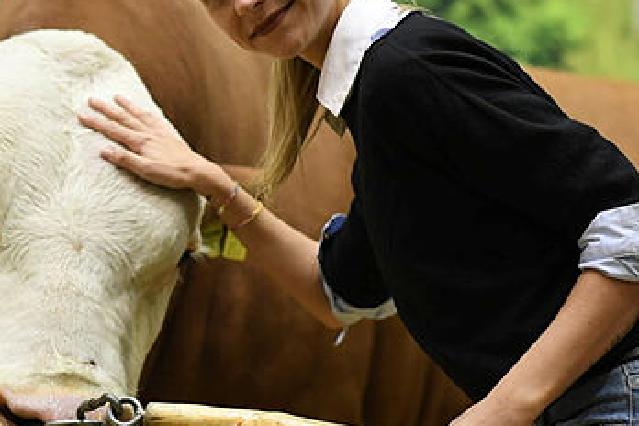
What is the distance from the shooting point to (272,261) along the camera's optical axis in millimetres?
2306

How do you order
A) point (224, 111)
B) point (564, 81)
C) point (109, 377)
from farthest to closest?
point (564, 81) > point (224, 111) > point (109, 377)

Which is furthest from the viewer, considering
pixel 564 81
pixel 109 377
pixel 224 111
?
pixel 564 81

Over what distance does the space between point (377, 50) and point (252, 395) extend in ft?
3.10

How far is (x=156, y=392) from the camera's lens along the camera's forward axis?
2.58 meters

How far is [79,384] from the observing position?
195 centimetres

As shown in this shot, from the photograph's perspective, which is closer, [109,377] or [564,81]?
[109,377]

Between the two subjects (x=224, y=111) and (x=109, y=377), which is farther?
(x=224, y=111)

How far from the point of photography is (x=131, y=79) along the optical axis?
244 centimetres

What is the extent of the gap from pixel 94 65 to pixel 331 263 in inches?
20.0

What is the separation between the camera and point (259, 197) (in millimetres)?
2349

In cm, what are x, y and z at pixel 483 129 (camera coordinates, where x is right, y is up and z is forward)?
(18, 9, 175)

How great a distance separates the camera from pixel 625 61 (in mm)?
11568

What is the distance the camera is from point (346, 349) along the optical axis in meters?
2.69

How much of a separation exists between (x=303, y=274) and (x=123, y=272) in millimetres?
272

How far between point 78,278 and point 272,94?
0.40 meters

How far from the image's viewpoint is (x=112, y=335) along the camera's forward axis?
2109 mm

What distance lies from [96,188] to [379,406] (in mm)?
844

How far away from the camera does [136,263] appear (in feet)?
7.23

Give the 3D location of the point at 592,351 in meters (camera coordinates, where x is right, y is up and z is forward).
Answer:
(0.29, -0.15, 1.74)

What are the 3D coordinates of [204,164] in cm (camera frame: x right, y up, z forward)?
(-17, 7, 227)

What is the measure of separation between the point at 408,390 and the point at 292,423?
107 centimetres
